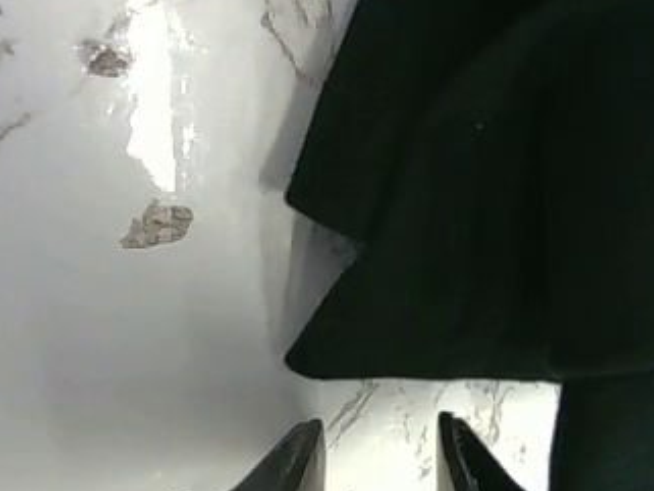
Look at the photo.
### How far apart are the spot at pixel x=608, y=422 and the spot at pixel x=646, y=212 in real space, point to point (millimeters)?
43mm

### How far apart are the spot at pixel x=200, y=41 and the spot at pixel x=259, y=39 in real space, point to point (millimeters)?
9mm

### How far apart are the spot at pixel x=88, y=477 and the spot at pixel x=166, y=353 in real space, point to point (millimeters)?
24mm

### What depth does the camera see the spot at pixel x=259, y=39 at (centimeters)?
12.2cm

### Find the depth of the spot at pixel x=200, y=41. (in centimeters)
11.8cm

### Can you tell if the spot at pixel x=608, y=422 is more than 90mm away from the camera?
yes

